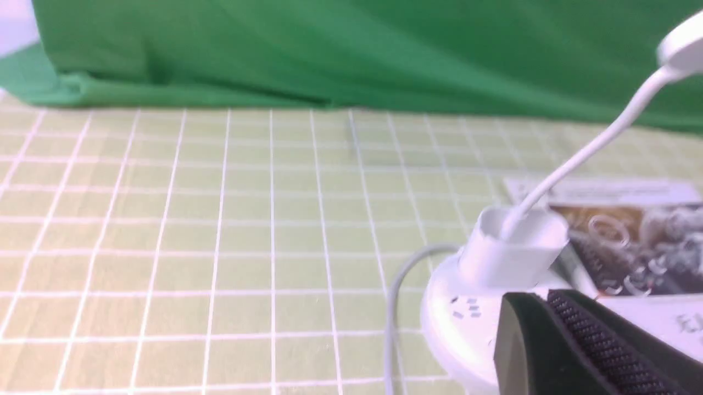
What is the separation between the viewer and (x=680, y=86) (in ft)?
2.16

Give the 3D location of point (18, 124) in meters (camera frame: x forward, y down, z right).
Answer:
(0.519, -0.082, -0.350)

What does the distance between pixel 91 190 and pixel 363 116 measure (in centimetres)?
31.2

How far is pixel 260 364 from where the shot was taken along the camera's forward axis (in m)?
0.36

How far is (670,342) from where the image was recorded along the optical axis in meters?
0.40

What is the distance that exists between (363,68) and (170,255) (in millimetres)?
312

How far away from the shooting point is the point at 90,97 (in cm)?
54.8

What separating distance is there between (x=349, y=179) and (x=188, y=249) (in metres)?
0.18

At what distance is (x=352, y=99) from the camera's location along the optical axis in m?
0.61

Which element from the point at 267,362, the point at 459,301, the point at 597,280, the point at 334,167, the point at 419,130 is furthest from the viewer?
the point at 419,130

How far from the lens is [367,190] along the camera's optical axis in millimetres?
519

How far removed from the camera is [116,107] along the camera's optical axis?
0.56 metres

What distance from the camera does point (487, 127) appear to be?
2.087 feet

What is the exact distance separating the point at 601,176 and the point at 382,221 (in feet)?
0.98

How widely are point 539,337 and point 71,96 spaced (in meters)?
0.59

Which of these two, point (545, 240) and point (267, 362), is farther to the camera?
point (545, 240)

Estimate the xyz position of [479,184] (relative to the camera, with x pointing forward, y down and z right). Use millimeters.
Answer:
(551, -21, 140)

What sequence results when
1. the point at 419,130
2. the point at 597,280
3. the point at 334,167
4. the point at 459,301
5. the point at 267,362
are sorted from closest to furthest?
the point at 267,362
the point at 459,301
the point at 597,280
the point at 334,167
the point at 419,130

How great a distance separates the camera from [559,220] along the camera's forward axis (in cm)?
39.8

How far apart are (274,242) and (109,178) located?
0.577ft

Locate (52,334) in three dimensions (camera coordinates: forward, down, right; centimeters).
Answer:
(36.0, 9.5, -21.7)

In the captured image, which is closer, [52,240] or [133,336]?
[133,336]

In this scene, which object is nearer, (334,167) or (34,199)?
(34,199)
